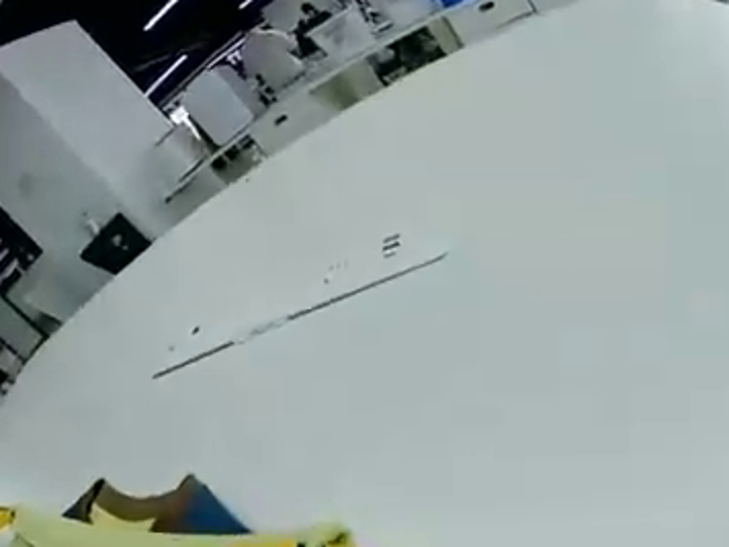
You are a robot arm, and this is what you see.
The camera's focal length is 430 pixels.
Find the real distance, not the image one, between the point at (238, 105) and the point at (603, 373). Approx. 231.5 cm.
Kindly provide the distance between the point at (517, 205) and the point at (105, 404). Approx. 45.3 cm.
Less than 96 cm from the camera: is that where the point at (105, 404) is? Yes.
